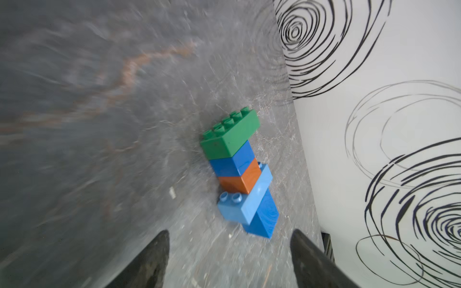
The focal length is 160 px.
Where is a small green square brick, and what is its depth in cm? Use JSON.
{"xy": [231, 132], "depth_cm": 14.4}
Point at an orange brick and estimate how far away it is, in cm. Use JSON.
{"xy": [240, 184], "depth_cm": 15.0}
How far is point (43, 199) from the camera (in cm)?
7.9
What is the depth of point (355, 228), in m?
0.415
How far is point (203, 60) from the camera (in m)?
0.174
